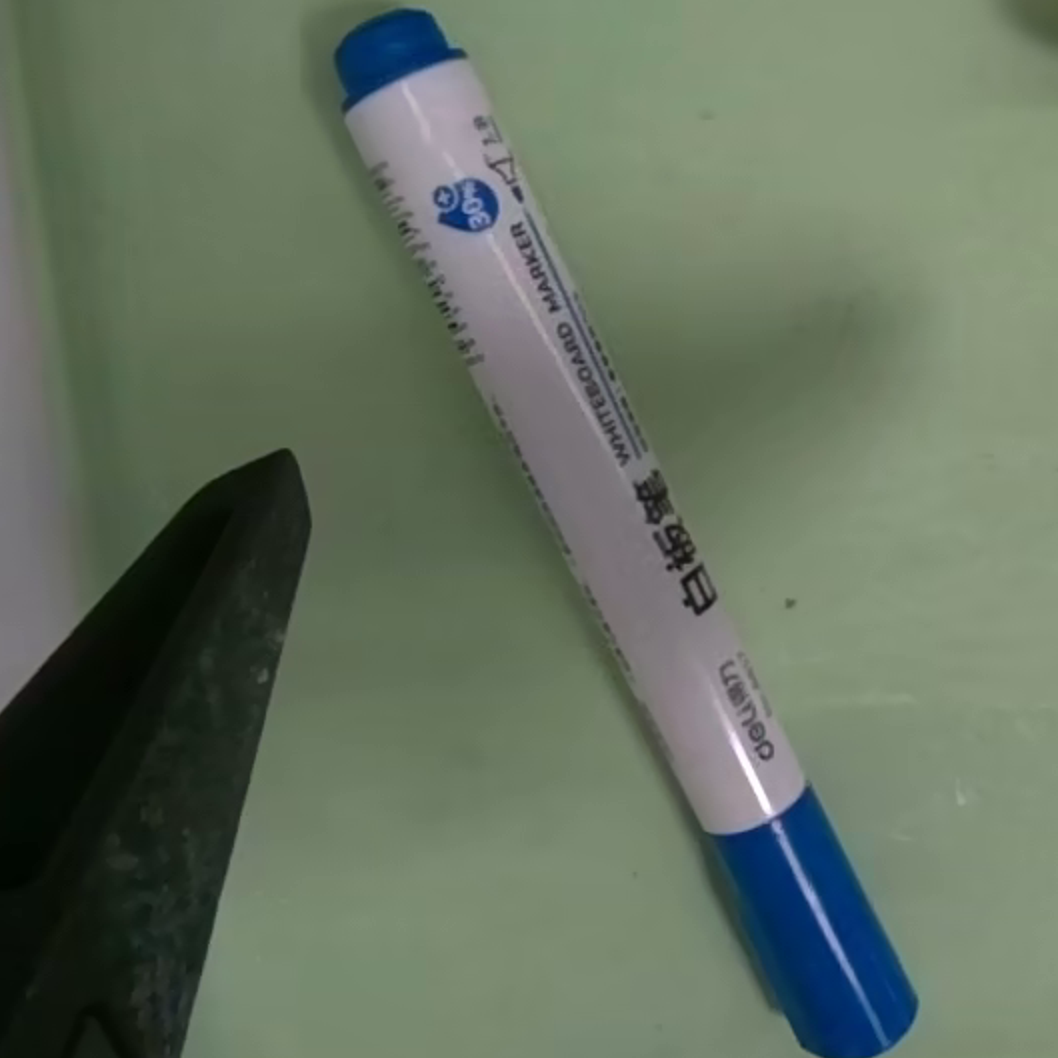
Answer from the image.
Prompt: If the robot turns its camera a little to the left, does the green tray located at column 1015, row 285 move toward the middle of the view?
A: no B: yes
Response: A

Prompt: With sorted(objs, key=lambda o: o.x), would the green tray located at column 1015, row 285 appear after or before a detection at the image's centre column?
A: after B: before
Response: A

